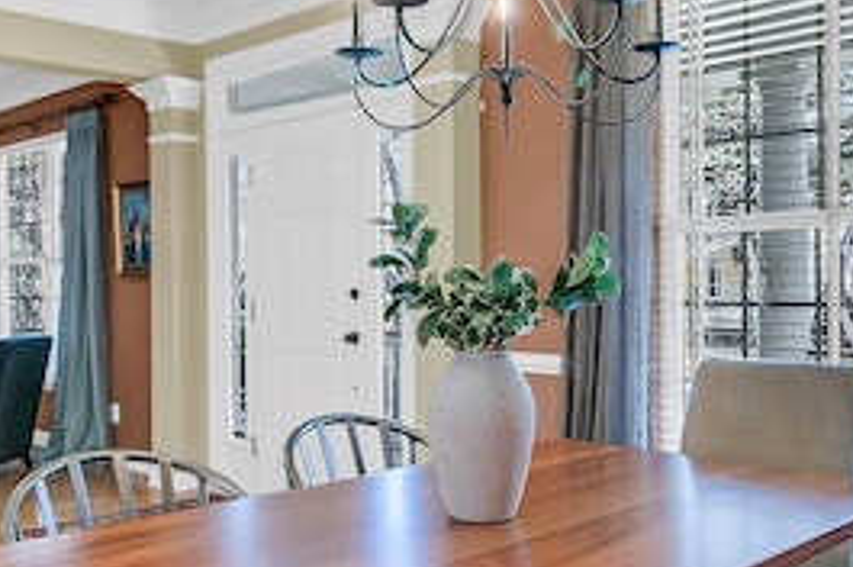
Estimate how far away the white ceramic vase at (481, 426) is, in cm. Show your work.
Endpoints: (481, 349), (481, 524)
Physical span ~ 30.3 cm
Span in the image = 524 - 349 = 175 px
Focal length ~ 1000 px
Distance from the camera = focal length * physical span / span in the image = 1000 * 30.3 / 175 = 173.1 cm
